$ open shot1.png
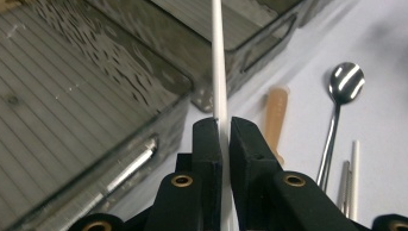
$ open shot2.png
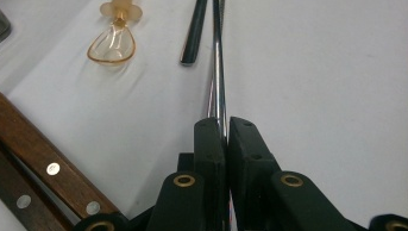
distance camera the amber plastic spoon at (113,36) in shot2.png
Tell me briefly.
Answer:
About 16.9 cm.
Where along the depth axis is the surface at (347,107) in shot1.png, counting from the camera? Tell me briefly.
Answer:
Somewhere near 27.6 cm.
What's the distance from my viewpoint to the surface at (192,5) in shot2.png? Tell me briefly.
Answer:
Approximately 19.4 cm.
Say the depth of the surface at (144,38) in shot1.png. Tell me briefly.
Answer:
22.8 cm or so.
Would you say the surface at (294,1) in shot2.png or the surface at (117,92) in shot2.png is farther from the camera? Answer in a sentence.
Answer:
The farther one is the surface at (294,1) in shot2.png.
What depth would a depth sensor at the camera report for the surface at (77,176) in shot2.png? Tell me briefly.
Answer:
Looks like 11.8 cm.
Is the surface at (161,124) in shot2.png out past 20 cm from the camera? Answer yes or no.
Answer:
no
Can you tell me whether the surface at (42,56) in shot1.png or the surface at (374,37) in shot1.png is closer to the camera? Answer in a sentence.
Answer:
The surface at (42,56) in shot1.png is nearer.
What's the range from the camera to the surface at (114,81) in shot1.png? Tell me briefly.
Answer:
Maybe 23.9 cm.
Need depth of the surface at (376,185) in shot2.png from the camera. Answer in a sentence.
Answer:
The depth is 13.5 cm.
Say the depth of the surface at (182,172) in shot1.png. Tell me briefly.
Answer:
Estimated at 7.1 cm.
